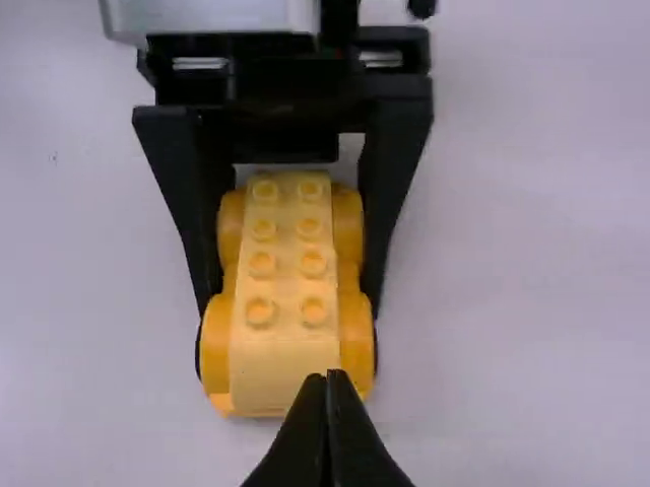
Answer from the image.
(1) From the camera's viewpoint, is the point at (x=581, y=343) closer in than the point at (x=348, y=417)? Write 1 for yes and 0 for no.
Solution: 0
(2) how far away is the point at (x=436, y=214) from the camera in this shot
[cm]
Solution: 19.2
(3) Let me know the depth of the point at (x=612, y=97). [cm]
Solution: 24.2
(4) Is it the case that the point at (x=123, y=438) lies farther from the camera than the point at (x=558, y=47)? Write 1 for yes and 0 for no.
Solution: 0
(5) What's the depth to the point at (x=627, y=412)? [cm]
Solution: 14.5
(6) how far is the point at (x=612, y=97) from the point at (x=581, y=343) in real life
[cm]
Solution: 17.2
